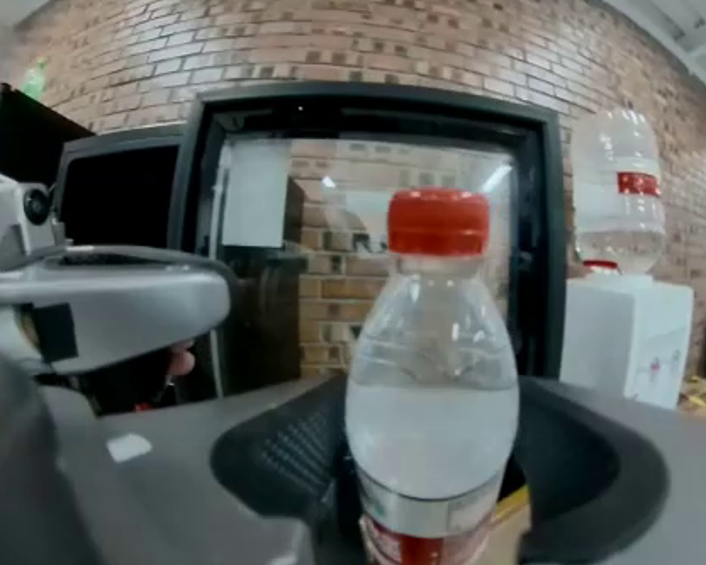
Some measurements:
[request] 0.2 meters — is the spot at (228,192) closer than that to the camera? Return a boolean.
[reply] False
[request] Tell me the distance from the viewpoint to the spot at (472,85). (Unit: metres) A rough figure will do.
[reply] About 0.59 meters.
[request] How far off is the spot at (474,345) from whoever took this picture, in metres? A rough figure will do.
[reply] About 0.06 meters.
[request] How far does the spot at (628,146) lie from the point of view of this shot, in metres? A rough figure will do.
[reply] About 0.32 meters.
